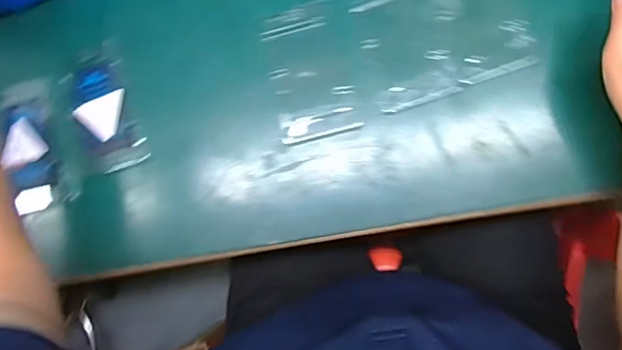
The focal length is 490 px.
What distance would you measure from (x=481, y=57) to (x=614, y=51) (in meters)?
0.112

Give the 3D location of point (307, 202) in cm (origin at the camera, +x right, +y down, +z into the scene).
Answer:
(-0.3, 2.6, 46.8)

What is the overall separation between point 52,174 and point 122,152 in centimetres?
7.2

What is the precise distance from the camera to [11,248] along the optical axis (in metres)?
0.381

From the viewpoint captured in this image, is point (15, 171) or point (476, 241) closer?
point (15, 171)

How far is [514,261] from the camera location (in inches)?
22.46

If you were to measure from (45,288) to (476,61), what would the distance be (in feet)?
1.389

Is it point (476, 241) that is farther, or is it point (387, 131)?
point (476, 241)

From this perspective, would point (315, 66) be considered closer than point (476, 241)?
Yes

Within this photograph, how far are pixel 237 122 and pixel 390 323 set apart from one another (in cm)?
24.5

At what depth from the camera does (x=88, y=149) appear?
48.5 cm

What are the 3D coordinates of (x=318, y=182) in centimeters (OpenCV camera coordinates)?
(0.8, 0.7, 47.0)

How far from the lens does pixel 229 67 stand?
484 mm

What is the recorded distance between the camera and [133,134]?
0.492 meters

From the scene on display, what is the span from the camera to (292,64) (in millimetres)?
471

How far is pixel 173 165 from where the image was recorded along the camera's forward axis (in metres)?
0.484

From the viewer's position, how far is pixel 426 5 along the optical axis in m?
0.461

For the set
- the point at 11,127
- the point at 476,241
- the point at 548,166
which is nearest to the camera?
the point at 548,166

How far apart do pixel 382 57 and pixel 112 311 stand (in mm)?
960

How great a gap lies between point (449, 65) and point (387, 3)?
0.275 feet

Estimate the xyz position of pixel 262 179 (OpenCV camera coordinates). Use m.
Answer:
(-0.046, 0.004, 0.472)

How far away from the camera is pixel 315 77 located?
0.470 m

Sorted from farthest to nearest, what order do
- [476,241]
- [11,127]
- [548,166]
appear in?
[476,241] → [11,127] → [548,166]
